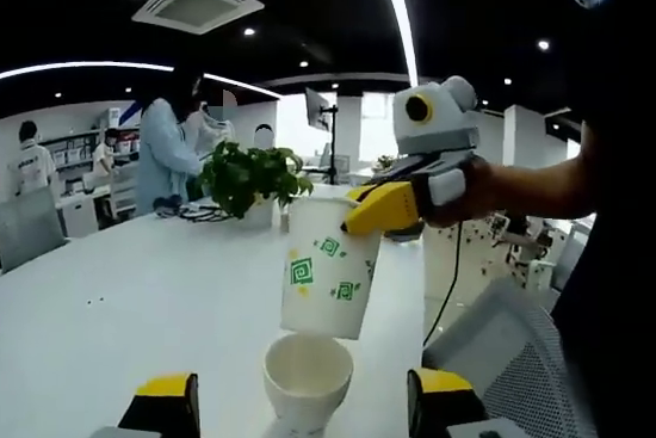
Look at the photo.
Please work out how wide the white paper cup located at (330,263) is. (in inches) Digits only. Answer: 2.2
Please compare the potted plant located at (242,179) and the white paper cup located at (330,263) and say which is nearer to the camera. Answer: white paper cup
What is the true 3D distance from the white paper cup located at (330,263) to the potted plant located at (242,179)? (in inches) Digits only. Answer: 25.1
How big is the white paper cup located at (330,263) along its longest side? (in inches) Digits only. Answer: 3.4
